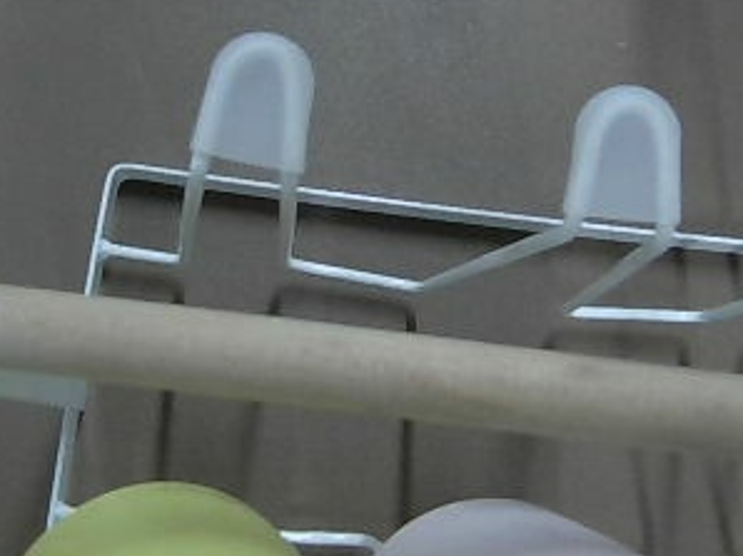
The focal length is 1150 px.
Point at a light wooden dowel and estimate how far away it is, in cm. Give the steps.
Location: (320, 365)
Edges: (520, 433), (530, 349)
Apparent size = √((530 - 520)² + (433 - 349)²) = 85 px
Physical size ≈ 1.3 cm
Depth = focal length · physical size / apparent size = 1150 · 1.3 / 85 = 17.6 cm
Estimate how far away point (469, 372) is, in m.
0.182
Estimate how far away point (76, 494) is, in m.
0.342
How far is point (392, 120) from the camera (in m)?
0.372
